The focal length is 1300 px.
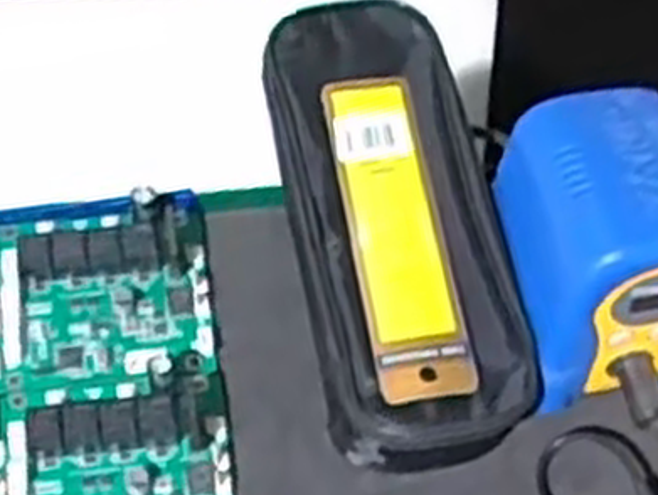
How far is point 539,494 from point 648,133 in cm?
16.0

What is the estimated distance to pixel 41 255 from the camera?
0.606 metres

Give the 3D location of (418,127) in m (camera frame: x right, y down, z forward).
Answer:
(0.041, -0.055, 0.604)

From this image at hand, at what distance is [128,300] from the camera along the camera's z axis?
59.9cm

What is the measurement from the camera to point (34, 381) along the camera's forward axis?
57.8 centimetres

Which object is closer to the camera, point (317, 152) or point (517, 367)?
point (517, 367)

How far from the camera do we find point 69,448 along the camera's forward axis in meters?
0.554

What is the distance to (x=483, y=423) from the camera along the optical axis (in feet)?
1.756

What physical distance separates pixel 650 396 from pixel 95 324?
25.0cm

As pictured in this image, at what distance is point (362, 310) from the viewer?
55.6cm

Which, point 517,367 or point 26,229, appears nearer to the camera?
point 517,367

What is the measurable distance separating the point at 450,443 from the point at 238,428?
102 millimetres

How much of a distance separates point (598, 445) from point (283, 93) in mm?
218

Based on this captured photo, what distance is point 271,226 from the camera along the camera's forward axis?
626 millimetres

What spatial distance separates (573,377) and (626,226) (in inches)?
3.71

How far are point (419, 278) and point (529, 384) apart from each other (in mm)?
67

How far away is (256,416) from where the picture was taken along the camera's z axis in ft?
1.917

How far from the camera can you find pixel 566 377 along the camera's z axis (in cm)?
57.5

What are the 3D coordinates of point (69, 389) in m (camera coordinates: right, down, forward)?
(-0.115, 0.063, 0.578)

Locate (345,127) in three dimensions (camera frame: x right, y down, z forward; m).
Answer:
(0.008, -0.055, 0.603)
